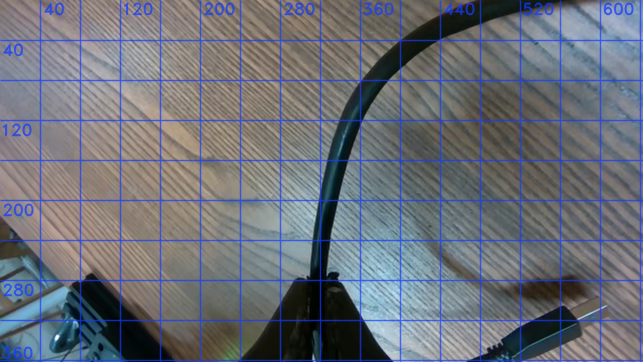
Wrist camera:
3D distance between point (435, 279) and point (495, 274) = 0.03 metres
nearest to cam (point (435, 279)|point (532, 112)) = point (532, 112)
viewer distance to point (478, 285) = 0.16 metres
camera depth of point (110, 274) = 0.30 metres
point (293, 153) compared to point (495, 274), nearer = point (495, 274)
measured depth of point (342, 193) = 0.17 metres
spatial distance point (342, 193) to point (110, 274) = 0.26 metres
